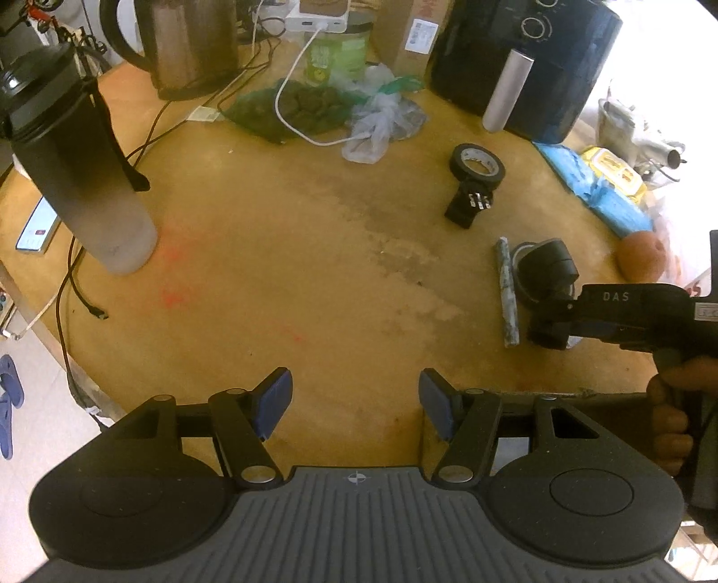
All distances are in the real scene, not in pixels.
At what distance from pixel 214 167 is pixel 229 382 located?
0.819ft

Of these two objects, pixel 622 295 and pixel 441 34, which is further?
pixel 441 34

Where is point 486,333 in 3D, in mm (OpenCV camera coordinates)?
(120, 32, 292)

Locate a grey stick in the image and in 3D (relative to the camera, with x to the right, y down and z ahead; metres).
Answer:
(506,291), at (0.145, -0.008, 0.299)

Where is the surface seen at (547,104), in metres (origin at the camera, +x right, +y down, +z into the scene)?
(0.287, -0.294, 0.377)

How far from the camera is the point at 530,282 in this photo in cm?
29.5

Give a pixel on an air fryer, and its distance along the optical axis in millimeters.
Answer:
(524,58), 295 millimeters

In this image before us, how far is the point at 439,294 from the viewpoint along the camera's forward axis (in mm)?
304

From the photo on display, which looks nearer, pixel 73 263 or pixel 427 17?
pixel 73 263

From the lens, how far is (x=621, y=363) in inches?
11.62

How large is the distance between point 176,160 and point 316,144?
0.585ft

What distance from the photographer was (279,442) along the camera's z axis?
0.234 meters

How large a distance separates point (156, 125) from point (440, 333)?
0.474m

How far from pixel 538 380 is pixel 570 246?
19.2 cm

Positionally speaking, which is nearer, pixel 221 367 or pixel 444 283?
pixel 221 367

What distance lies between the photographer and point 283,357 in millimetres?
264

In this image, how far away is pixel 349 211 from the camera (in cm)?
33.4

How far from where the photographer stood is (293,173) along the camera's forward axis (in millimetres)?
350

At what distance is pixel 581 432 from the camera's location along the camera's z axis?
6.8 cm
